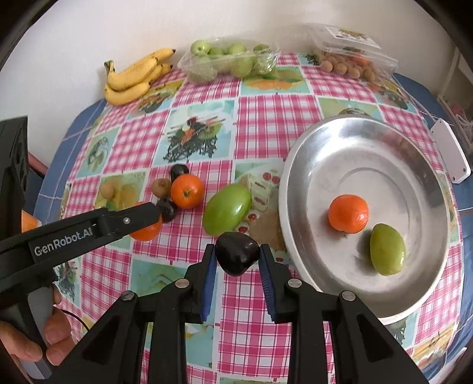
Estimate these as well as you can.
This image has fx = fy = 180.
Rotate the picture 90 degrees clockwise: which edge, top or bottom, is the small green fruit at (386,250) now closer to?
bottom

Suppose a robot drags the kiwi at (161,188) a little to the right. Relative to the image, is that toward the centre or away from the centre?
toward the centre

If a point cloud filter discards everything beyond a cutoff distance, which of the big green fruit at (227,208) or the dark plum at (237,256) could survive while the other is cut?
the dark plum

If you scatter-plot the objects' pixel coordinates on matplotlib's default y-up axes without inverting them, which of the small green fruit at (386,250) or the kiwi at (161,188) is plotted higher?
the small green fruit

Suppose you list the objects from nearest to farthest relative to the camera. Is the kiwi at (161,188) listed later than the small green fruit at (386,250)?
yes

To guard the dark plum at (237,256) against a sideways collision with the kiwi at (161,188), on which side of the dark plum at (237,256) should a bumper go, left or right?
left

